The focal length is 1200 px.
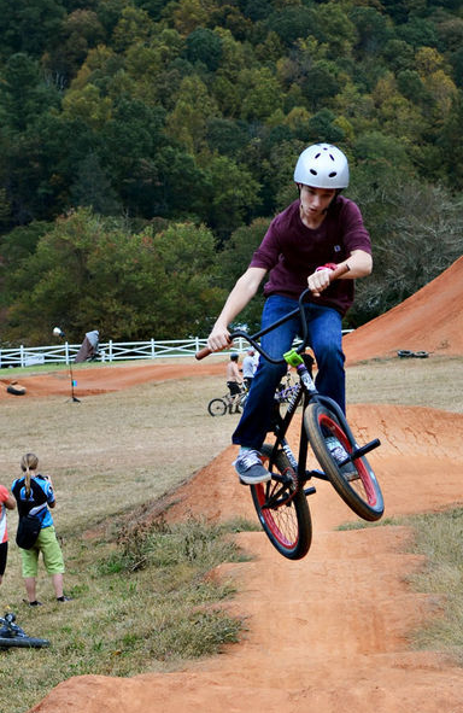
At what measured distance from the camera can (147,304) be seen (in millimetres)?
64780

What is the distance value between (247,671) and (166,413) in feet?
90.1

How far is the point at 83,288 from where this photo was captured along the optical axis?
65.9m

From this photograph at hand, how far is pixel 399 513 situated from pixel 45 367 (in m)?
39.5

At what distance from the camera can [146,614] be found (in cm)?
1298

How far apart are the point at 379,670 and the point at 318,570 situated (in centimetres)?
385

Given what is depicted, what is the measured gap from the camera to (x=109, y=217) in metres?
74.7

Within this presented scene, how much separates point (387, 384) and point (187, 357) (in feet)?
53.2

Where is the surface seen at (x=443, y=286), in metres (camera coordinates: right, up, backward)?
(9.36, 3.09, -52.73)

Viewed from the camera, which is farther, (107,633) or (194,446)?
(194,446)

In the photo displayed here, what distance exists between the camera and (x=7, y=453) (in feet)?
101

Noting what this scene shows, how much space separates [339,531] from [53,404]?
1072 inches

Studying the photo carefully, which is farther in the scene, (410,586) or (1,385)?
(1,385)

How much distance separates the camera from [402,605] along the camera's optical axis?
37.2 feet

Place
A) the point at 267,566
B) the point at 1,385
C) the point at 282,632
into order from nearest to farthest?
the point at 282,632
the point at 267,566
the point at 1,385

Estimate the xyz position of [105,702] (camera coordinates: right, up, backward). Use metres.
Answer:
(-0.83, -2.27, -8.09)

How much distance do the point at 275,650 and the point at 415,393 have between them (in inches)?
1032

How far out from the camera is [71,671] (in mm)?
11638

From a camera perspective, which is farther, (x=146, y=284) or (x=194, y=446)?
(x=146, y=284)

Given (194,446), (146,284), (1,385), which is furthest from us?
(146,284)

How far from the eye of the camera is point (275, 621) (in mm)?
11397

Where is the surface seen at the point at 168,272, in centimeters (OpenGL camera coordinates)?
(-352, 470, -6683)

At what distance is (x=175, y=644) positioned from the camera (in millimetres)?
10911
